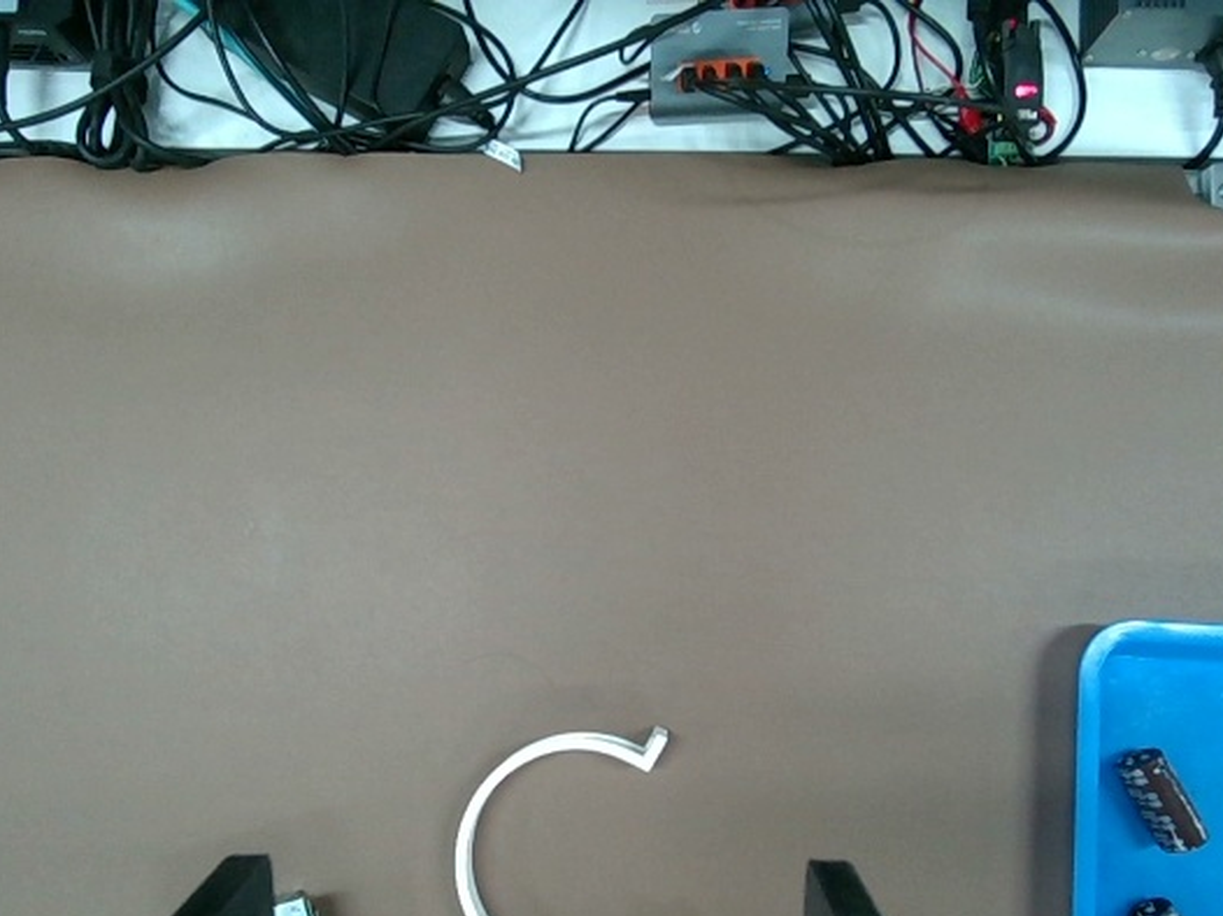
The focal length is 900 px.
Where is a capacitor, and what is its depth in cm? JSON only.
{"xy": [1154, 789], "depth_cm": 56.7}
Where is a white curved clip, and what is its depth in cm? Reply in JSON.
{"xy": [621, 749], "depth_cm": 58.0}
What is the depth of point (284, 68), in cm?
61.2
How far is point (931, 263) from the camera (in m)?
0.63
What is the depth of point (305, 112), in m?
0.62
